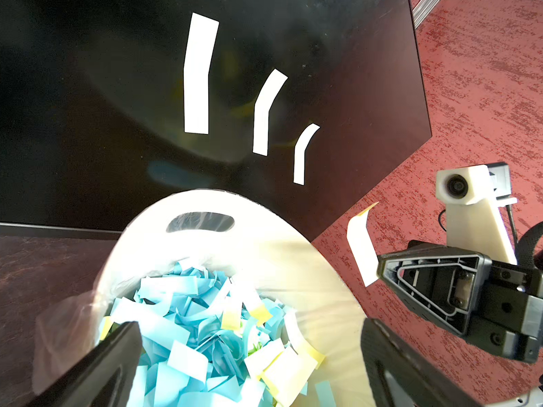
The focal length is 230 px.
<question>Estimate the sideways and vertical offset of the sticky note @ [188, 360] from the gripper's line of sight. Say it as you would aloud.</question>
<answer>left five centimetres, down ten centimetres</answer>
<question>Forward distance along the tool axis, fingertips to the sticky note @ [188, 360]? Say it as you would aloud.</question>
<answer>five centimetres</answer>
